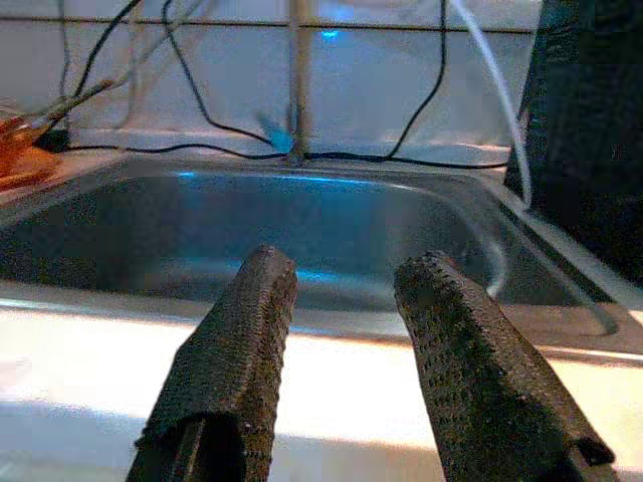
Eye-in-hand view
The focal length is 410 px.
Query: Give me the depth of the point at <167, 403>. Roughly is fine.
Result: That's 0.06 m.
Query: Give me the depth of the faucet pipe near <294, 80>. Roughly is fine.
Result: That's 0.58 m.
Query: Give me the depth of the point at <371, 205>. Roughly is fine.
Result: That's 0.57 m.
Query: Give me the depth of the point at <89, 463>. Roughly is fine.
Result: That's 0.19 m.
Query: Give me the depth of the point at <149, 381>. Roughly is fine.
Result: That's 0.19 m.
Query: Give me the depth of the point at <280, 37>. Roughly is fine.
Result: That's 0.58 m.
